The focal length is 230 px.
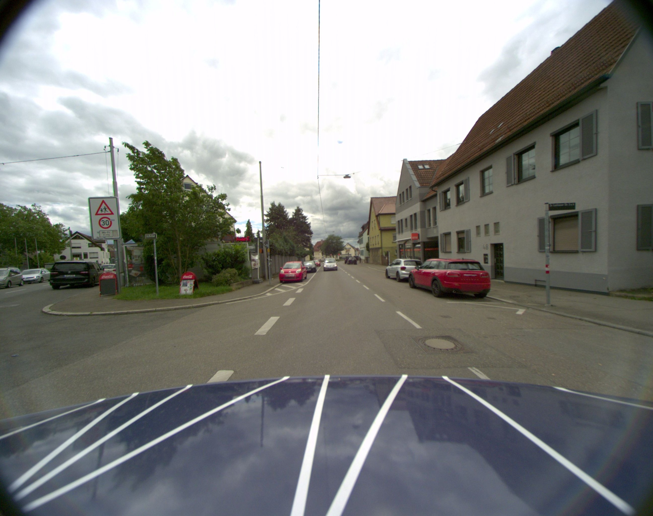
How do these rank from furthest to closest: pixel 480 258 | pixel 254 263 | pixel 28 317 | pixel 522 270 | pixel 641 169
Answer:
pixel 254 263 > pixel 480 258 > pixel 522 270 > pixel 28 317 > pixel 641 169

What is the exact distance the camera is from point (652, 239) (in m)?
7.09

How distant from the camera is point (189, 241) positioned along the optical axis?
39.4 ft

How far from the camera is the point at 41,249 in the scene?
5355 centimetres

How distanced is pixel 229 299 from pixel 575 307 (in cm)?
1206

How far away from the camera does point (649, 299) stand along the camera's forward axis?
6434mm

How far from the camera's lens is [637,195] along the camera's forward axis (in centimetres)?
708

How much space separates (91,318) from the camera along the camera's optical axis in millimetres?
7381

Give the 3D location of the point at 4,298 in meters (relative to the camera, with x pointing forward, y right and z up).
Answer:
(12.21, -17.21, -2.02)

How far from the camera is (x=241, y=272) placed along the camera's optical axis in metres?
14.7

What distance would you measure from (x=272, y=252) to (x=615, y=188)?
1920cm

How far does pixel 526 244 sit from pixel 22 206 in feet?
302

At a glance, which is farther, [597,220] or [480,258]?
[480,258]

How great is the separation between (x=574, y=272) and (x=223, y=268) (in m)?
16.1

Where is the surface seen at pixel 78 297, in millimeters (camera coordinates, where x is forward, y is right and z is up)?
(11587, -12598, -1868)

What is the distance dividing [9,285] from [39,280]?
662 centimetres

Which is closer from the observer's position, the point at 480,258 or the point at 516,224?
the point at 516,224

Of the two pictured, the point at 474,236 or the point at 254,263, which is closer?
the point at 474,236

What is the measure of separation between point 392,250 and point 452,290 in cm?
3033

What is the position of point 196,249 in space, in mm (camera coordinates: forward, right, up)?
(14361, -8246, 683)

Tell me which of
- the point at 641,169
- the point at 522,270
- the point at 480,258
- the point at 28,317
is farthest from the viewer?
the point at 480,258

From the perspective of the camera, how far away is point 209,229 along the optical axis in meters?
12.0

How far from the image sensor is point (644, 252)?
7.19m
